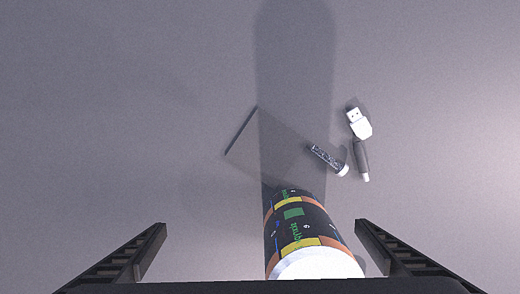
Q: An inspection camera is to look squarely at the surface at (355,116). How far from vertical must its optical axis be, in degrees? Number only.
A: 0
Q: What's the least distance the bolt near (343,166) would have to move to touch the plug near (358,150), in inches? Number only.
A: 0.4
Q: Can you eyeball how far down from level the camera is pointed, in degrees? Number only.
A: 80
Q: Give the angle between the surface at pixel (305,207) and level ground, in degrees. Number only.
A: 90
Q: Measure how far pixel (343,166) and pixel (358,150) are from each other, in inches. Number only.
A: 0.9
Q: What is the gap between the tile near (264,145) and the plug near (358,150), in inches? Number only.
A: 1.8
